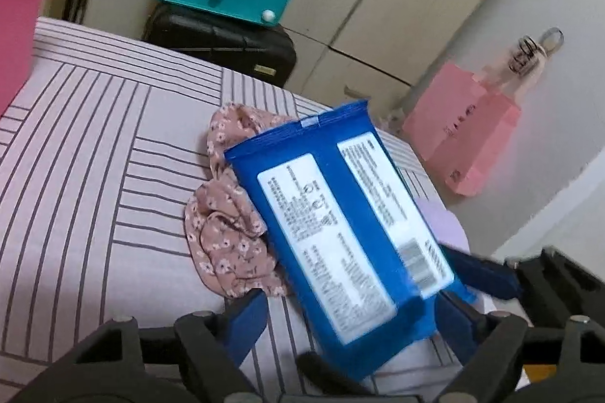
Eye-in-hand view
I need the length of the blue wipes pack at 356,249. [centimeters] Answer: Along its longest axis, the blue wipes pack at 356,249 measures 12.6 centimetres.
Not the length, the width: how wide is the blue wipes pack at 356,249 in centimeters? Answer: Side to side, the width of the blue wipes pack at 356,249 is about 7.3 centimetres.
I'd like the distance from the camera to the blue wipes pack at 356,249. [centimeters] Answer: The distance between the lens and the blue wipes pack at 356,249 is 17.3 centimetres.
